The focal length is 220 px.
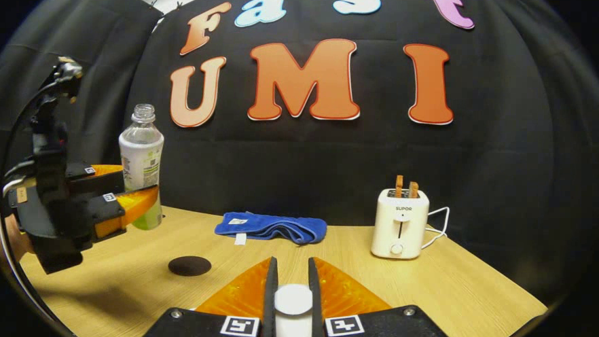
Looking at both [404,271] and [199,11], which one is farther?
[199,11]

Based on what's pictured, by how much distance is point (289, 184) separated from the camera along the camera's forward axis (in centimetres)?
72.5

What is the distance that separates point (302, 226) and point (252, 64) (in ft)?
2.161

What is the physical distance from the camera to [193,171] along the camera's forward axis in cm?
81.2

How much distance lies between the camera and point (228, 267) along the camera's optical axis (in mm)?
422

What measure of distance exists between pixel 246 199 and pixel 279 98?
0.425 metres

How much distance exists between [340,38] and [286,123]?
39.7 cm

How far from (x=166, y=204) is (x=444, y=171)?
44.49 inches

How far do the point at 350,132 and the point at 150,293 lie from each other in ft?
2.284

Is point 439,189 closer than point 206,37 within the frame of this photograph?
Yes

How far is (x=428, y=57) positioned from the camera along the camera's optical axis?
52.6 cm

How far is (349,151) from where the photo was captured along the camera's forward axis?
2.169 ft

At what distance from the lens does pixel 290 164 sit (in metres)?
0.716

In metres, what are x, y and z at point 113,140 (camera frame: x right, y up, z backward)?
(-0.908, 0.151, -0.765)

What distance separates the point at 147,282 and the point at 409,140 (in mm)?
786

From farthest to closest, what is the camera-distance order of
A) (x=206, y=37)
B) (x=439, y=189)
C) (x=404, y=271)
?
(x=206, y=37) → (x=439, y=189) → (x=404, y=271)

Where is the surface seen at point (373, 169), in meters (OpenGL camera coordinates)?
(0.231, -0.004, -0.648)

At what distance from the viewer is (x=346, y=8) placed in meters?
0.593

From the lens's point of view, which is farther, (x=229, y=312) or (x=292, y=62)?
(x=292, y=62)

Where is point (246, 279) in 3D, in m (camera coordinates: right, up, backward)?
(-0.032, -0.078, -0.115)

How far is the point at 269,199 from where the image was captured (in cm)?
75.0

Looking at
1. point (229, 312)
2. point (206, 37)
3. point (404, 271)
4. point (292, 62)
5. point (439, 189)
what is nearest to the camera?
point (229, 312)

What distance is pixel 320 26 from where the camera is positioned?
631 millimetres
